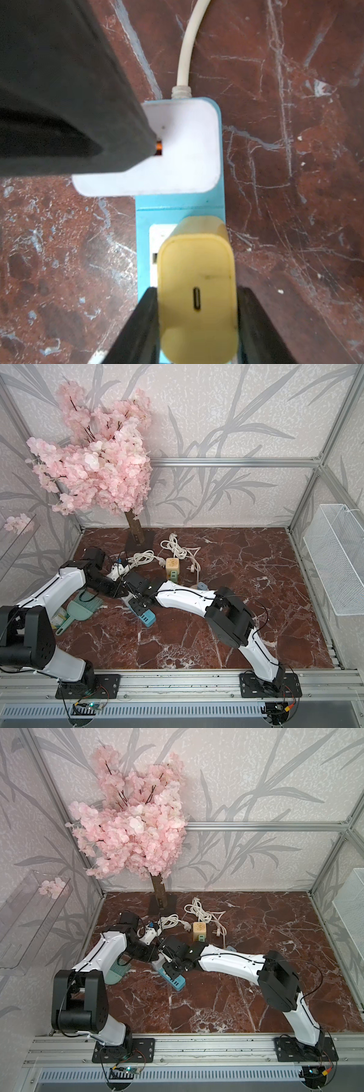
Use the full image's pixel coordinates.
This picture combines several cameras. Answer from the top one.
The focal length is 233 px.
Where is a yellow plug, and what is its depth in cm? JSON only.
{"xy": [196, 263], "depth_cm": 8.4}
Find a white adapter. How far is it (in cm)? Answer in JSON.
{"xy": [188, 167], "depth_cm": 7.5}
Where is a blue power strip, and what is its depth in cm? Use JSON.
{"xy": [177, 206], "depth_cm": 12.3}
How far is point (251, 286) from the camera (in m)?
0.149
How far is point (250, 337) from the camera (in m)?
0.070
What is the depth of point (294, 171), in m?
0.150
